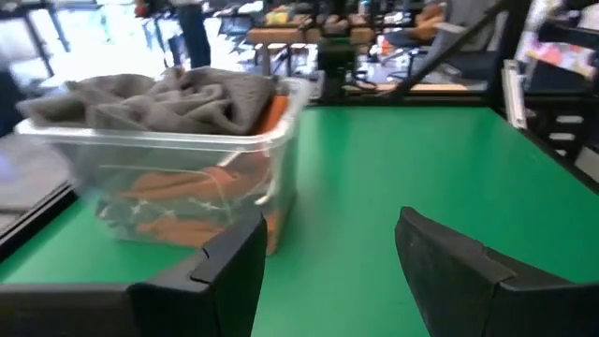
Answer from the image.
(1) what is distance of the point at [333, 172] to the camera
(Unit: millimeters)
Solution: about 474 millimeters
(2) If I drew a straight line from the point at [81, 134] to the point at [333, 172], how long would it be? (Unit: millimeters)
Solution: about 323 millimeters
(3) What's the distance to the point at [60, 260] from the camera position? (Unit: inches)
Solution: about 13.2 inches
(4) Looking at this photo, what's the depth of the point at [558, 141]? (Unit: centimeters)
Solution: about 72.2 centimeters
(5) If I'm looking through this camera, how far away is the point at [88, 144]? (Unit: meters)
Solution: about 0.278 meters
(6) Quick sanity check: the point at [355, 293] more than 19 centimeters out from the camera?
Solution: yes
